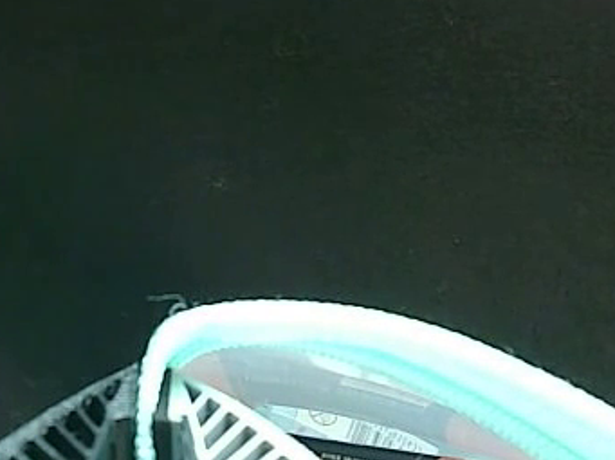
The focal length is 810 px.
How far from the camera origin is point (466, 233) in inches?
12.63

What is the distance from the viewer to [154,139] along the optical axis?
30.4 cm

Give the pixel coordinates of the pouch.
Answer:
(403,327)

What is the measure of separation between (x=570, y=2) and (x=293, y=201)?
143 mm

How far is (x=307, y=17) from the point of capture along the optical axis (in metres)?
0.326

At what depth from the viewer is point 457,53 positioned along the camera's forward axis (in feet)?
1.102

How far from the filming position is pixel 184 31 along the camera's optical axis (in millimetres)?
315

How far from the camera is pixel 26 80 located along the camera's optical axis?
0.299 metres

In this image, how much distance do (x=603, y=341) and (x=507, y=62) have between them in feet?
0.378

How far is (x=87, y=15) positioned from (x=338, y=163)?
0.111 m

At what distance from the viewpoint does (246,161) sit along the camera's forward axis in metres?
0.309

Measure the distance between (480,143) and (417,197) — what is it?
34mm

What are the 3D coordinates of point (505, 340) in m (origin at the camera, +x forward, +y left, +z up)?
(0.314, -0.074, -0.042)

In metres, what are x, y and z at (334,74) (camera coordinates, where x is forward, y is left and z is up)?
(0.324, -0.010, 0.060)

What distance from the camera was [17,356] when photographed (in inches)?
10.89
